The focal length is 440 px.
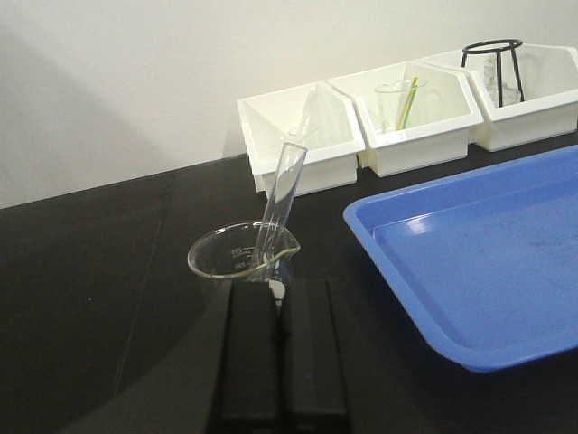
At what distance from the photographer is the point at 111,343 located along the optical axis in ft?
1.348

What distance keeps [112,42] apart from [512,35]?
0.724 meters

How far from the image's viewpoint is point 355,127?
58.5 cm

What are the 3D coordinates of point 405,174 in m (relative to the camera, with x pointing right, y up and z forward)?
(0.179, 0.035, 0.613)

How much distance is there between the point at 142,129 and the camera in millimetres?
818

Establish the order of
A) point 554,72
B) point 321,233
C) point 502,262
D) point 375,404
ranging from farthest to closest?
point 554,72
point 321,233
point 502,262
point 375,404

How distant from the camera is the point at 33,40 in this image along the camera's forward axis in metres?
0.743

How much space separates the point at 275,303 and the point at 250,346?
0.016 meters

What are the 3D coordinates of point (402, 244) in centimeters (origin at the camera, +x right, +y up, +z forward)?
(12.9, -4.6, 45.4)

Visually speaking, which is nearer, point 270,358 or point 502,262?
point 270,358

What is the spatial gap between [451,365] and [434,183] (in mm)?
237

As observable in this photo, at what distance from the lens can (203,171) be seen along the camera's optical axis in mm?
799

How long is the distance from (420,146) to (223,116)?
1.243 feet

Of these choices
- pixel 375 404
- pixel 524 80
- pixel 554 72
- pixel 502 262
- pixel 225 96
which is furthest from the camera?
pixel 225 96

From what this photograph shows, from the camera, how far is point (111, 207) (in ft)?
2.394

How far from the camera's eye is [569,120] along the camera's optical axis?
614mm

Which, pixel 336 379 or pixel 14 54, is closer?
pixel 336 379

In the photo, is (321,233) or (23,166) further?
(23,166)

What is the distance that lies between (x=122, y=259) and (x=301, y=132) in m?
0.376

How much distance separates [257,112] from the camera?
765 millimetres

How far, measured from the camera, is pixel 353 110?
23.38 inches

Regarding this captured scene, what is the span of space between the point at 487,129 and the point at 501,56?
15.0cm

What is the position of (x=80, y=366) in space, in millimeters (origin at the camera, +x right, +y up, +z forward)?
(-170, -146, 390)
